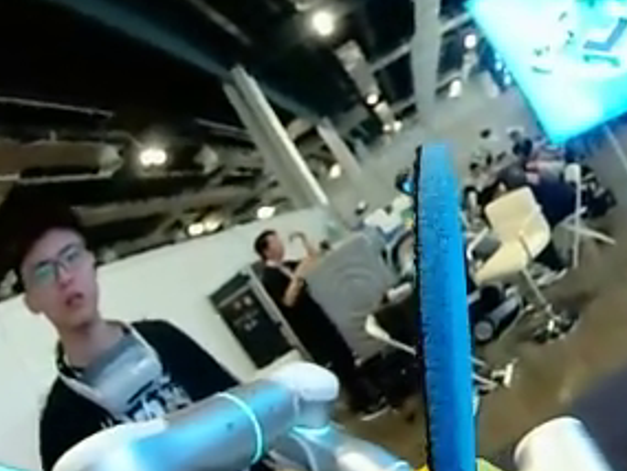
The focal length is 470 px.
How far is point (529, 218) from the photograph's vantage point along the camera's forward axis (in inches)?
107.11

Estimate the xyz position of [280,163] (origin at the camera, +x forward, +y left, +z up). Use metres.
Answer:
(6.256, 0.474, 0.958)

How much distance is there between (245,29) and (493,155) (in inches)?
150.41

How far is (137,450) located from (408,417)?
3.067 m

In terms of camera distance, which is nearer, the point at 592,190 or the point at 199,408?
the point at 199,408

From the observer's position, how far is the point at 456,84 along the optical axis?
6703 millimetres

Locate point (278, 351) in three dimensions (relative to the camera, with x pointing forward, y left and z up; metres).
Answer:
(4.963, 0.416, -1.228)

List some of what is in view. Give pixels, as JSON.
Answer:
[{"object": "insole", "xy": [447, 370]}]

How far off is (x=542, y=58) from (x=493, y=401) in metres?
2.041

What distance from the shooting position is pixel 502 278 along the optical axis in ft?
9.316

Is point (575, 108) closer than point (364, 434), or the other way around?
point (575, 108)

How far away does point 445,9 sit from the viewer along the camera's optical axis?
624.8 centimetres

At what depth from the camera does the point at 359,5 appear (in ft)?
19.117

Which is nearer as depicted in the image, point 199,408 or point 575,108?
point 199,408

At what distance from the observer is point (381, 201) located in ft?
22.483

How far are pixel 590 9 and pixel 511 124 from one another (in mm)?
5372

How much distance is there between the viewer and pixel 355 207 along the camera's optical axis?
695.2cm

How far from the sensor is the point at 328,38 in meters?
6.219
